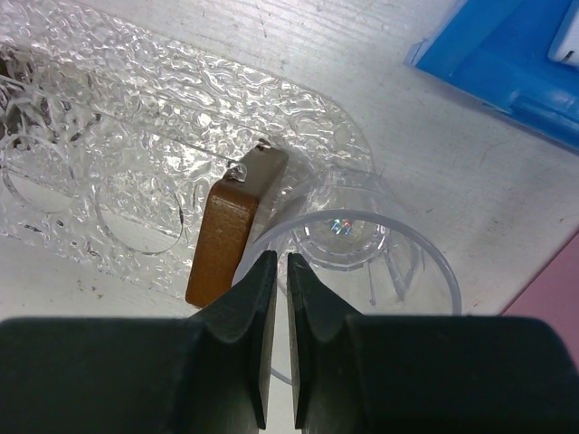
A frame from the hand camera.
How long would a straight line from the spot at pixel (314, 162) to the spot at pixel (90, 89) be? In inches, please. 5.4 inches
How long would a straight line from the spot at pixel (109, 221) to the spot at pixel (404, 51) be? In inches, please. 8.3 inches
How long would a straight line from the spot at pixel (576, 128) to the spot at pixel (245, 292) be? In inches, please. 5.3 inches
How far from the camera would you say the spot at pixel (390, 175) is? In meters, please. 0.200 meters
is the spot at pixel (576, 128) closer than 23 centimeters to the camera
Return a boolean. True
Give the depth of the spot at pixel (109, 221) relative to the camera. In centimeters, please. 24.3 centimeters
